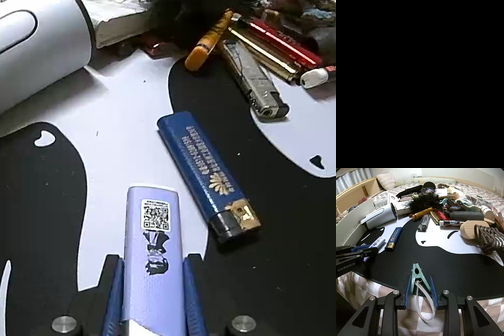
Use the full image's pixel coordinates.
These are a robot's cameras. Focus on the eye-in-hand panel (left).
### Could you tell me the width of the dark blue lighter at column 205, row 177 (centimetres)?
Around 2.3 centimetres across.

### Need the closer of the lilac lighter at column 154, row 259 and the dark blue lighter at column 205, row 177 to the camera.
the lilac lighter

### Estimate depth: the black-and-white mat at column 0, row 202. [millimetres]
Maybe 152 millimetres.

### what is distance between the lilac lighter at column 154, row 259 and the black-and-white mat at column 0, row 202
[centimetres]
Roughly 8.9 centimetres.

